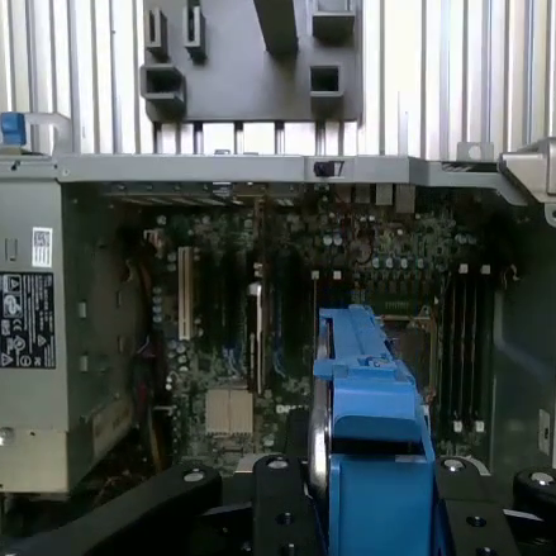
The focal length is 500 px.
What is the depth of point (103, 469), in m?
0.439
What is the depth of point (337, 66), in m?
0.433
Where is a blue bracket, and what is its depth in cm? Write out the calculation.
Pixel: (380, 492)
Opposite edges: (332, 438), (428, 430)
Apparent span = sqrt((428 - 332)^2 + (438 - 430)^2) = 96 px
Actual span ≈ 2.3 cm
Distance = focal length * actual span / apparent span = 500 * 2.3 / 96 = 12.0 cm
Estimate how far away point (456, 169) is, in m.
0.333
